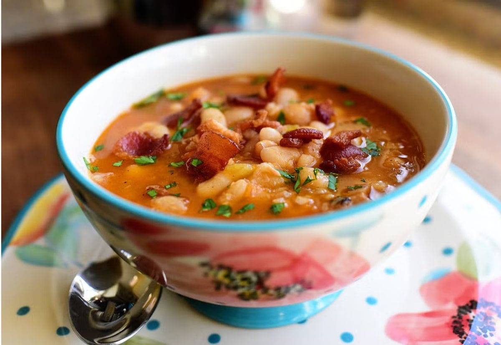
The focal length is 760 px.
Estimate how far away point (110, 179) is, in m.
0.329
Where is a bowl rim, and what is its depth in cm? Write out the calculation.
Position in the image: (263, 223)
Edge pixels: (71, 175), (456, 136)
Span in pixels = √((456 − 71)² + (175 − 136)²) = 387 px
Actual span ≈ 13.4 cm
Depth = focal length × actual span / span in pixels = 760 × 13.4 / 387 = 26.3 cm
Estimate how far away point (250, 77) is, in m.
0.413
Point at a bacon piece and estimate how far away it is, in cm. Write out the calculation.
Position in the image: (140, 145)
Edge pixels: (115, 146), (168, 143)
Span in pixels = √((168 − 115)² + (146 − 143)²) = 53 px
Actual span ≈ 2.5 cm
Depth = focal length × actual span / span in pixels = 760 × 2.5 / 53 = 35.8 cm
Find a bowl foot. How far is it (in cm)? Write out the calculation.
Position in the image: (264, 313)
Edge pixels: (196, 310), (337, 296)
Span in pixels = √((337 − 196)² + (310 − 296)²) = 142 px
Actual span ≈ 5.8 cm
Depth = focal length × actual span / span in pixels = 760 × 5.8 / 142 = 31.0 cm
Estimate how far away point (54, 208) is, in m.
0.382
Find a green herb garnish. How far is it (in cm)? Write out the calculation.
Position in the image: (150, 98)
Edge pixels: (133, 107), (165, 91)
Span in pixels = √((165 − 133)² + (107 − 91)²) = 36 px
Actual span ≈ 1.8 cm
Depth = focal length × actual span / span in pixels = 760 × 1.8 / 36 = 38.0 cm
